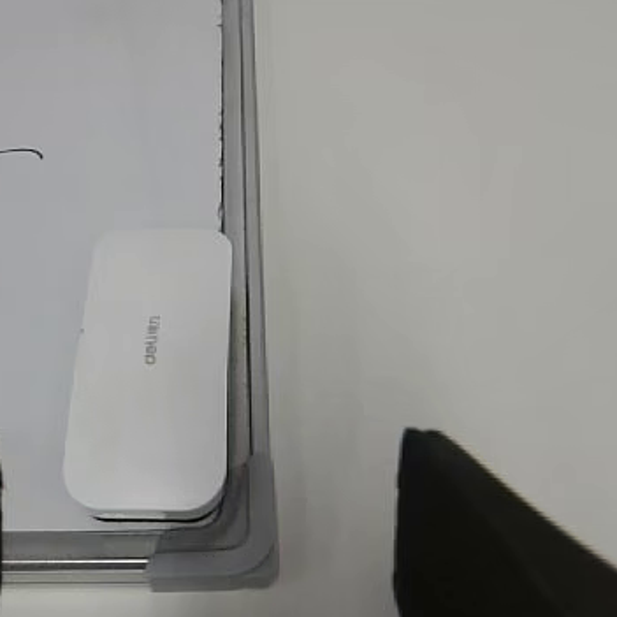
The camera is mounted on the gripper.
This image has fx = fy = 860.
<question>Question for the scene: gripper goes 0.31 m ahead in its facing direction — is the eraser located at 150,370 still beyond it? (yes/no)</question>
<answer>No</answer>
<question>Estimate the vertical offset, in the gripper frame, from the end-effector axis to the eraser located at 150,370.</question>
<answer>0.093 m down</answer>
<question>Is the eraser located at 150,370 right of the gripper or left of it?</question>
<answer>left</answer>
